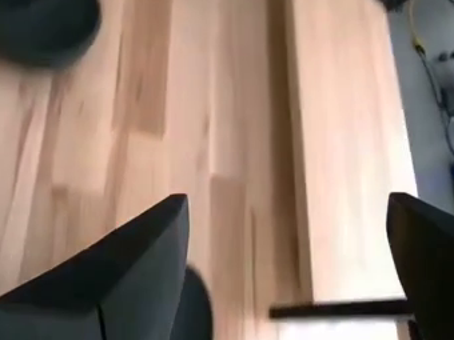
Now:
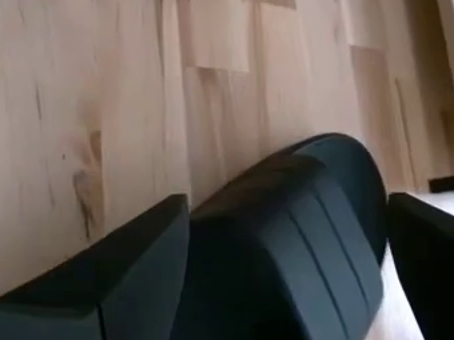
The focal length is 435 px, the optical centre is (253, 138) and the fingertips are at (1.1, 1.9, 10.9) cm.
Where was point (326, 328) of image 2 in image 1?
out of view
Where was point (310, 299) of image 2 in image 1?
out of view
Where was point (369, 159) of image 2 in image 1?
[204, 295]
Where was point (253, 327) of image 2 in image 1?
out of view
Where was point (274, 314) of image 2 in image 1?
out of view
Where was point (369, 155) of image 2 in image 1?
[206, 290]
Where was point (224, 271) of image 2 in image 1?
out of view
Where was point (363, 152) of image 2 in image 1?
[201, 288]
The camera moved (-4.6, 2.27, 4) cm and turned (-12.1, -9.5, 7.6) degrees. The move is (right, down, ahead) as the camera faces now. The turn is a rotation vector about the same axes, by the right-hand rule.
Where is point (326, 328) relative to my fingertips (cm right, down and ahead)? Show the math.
Same point in image 1: out of view, so can't triangulate
Depth ≈ 17.0 cm
Right of the camera = (x − centre x) × depth / focal length = (326 − 253) × 17.0 / 435 = 2.9 cm
Down from the camera = (y − centre y) × depth / focal length = (328 − 138) × 17.0 / 435 = 7.4 cm
From the fingertips = (right, down, depth) − fingertips = (2.9, 7.4, 17.0) − (1.1, 1.9, 10.9) = (1.8, 5.5, 6.1) cm
Between the fingers? no
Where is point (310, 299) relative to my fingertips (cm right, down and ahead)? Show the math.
Same point in image 1: out of view, so can't triangulate
Depth ≈ 16.8 cm
Right of the camera = (x − centre x) × depth / focal length = (310 − 253) × 16.8 / 435 = 2.2 cm
Down from the camera = (y − centre y) × depth / focal length = (299 − 138) × 16.8 / 435 = 6.2 cm
From the fingertips = (right, down, depth) − fingertips = (2.2, 6.2, 16.8) − (1.1, 1.9, 10.9) = (1.1, 4.3, 5.9) cm
Between the fingers? no
